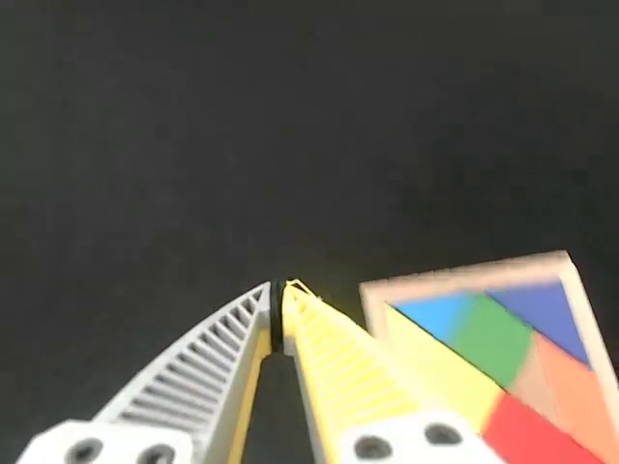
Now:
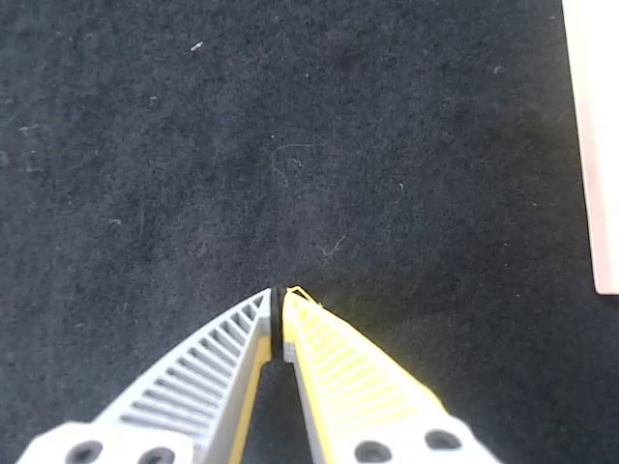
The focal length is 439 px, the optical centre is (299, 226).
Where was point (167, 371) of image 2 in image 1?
on the gripper
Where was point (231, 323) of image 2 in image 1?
on the gripper
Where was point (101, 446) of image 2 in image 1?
on the gripper
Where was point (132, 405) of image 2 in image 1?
on the gripper
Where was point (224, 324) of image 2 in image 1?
on the gripper
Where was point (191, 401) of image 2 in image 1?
on the gripper
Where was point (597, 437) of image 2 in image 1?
out of view
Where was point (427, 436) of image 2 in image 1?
on the gripper
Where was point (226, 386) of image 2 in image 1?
on the gripper
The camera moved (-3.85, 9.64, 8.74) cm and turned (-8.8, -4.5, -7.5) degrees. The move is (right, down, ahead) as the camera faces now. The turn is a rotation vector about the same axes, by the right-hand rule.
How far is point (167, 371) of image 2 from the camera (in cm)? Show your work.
In image 1: it moves with the camera, so can't triangulate
Depth ≈ 8.8 cm
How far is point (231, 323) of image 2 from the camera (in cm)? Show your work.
In image 1: it moves with the camera, so can't triangulate
Depth ≈ 10.4 cm
